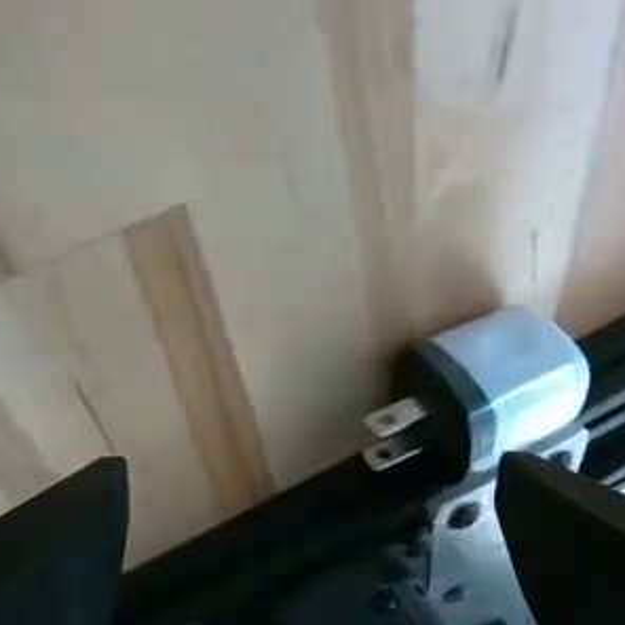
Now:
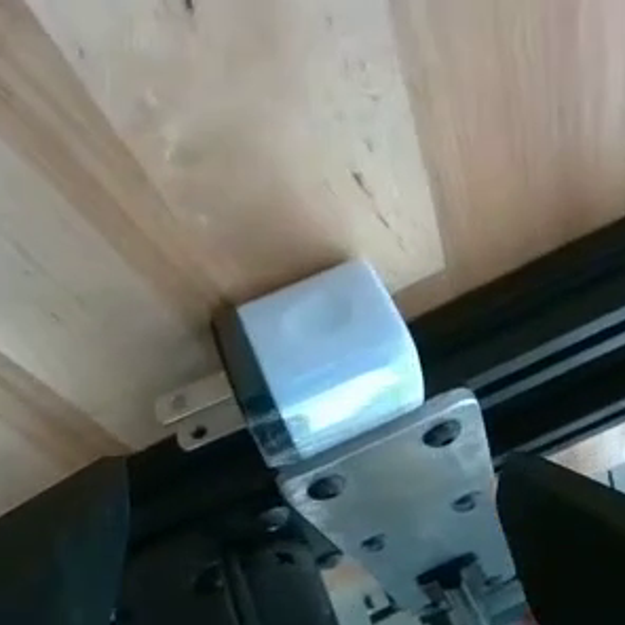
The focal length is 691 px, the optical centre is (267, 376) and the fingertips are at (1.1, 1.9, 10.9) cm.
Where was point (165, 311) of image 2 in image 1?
[370, 338]
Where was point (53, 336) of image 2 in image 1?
[284, 354]
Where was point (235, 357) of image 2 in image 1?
[450, 377]
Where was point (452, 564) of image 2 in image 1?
out of view
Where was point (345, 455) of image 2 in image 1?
[495, 482]
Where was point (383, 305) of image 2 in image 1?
[560, 335]
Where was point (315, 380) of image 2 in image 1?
[523, 394]
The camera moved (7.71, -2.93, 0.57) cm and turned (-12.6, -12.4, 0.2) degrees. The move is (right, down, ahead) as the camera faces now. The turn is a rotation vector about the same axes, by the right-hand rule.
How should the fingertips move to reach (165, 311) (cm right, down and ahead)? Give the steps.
Same point in image 1: (370, 338)
Lens distortion: small
With the camera's turn undone = (370, 338) rotated by (12.6, 12.4, -0.2) degrees = (538, 173)
Disparity in x = 538 - 165 = 373 px
Pixels from centre = 538 - 267 = 271 px
Depth = (focal length · move right - pixels from centre · move ahead) / disparity = (691 · 7.71 - 271 · 0.57) / 373 = (5327.61 - 154.47) / 373 = 5173.14 / 373 = 13.9 cm
Right of the camera = (x - centre x) · depth / focal length = (165 - 267) · 13.9 / 691 = -2.1 cm
Down from the camera = (y - centre y) · depth / focal length = (311 - 376) · 13.9 / 691 = -1.3 cm
Offset = (right, down, depth) - fingertips = (-2.1, -1.3, 13.9) - (1.1, 1.9, 10.9) = (-3.2, -3.2, 3.0) cm
Between the fingers? no
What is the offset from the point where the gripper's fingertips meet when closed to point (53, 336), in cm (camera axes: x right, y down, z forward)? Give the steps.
Same point in image 1: (284, 354)
Lens distortion: small
With the camera's turn undone = (284, 354) rotated by (12.6, 12.4, -0.2) degrees = (440, 194)
Disparity in x = 440 - 53 = 387 px
Pixels from centre = 440 - 267 = 173 px
Depth = (focal length · move right - pixels from centre · move ahead) / disparity = (691 · 7.71 - 173 · 0.57) / 387 = (5327.61 - 98.61) / 387 = 5229 / 387 = 13.5 cm
Right of the camera = (x - centre x) · depth / focal length = (53 - 267) · 13.5 / 691 = -4.2 cm
Down from the camera = (y - centre y) · depth / focal length = (336 - 376) · 13.5 / 691 = -0.8 cm
Offset = (right, down, depth) - fingertips = (-4.2, -0.8, 13.5) - (1.1, 1.9, 10.9) = (-5.3, -2.7, 2.6) cm
Between the fingers? no
